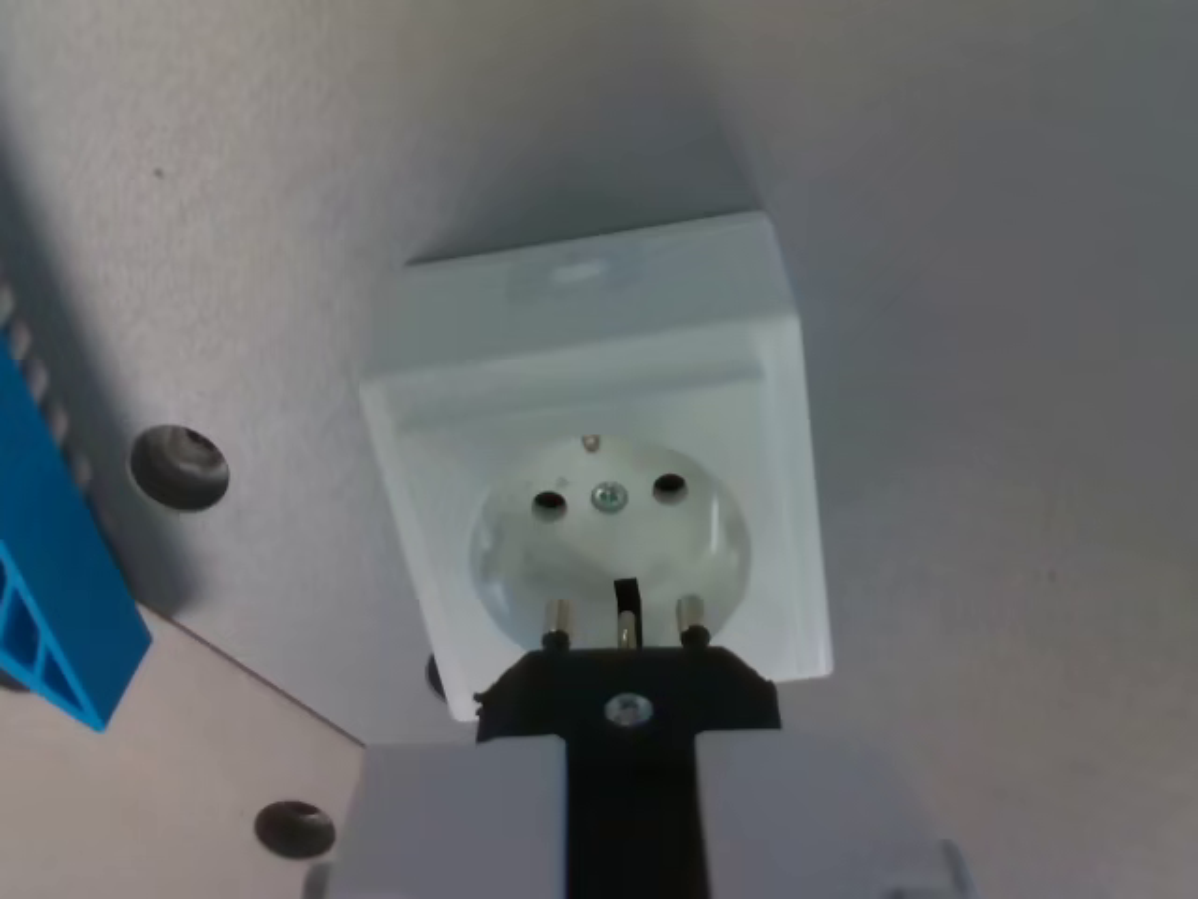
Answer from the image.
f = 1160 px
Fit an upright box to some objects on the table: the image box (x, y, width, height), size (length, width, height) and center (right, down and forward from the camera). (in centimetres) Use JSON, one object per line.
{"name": "white power socket", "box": [361, 215, 470, 506], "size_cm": [5.7, 5.6, 4.9], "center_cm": [0.1, 0.0, 18.1]}

